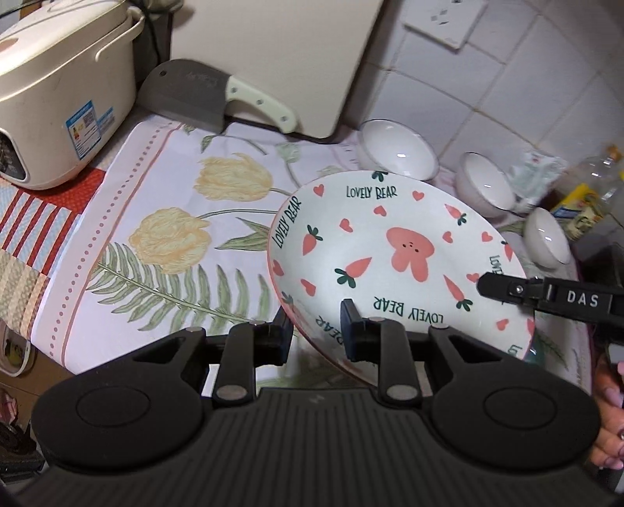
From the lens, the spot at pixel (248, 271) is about 0.295 metres away.
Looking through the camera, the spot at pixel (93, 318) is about 0.222 metres away.
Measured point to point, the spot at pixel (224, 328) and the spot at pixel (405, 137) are 0.353 metres apart.
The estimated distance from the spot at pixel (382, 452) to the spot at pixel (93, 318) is 0.299 metres.
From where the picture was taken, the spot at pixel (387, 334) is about 0.093 metres away.
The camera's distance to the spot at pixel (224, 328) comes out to 0.260 metres.
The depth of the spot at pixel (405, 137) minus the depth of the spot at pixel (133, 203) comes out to 0.108 metres.
